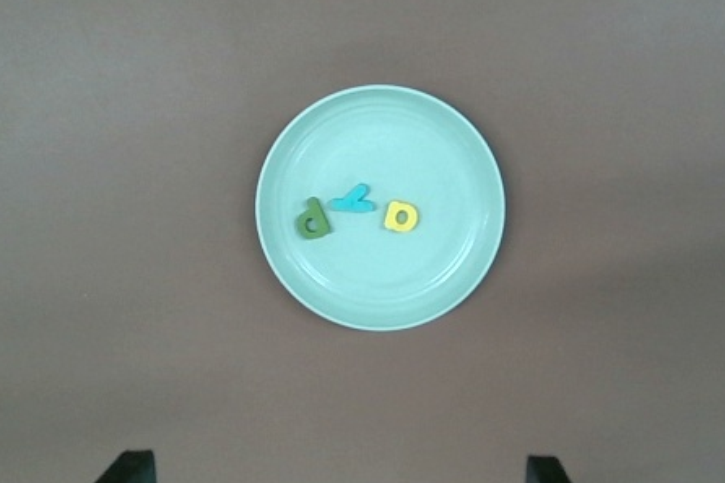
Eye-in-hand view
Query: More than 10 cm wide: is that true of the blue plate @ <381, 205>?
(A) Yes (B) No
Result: (A)
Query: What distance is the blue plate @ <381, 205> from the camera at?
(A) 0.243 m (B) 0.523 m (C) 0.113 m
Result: (B)
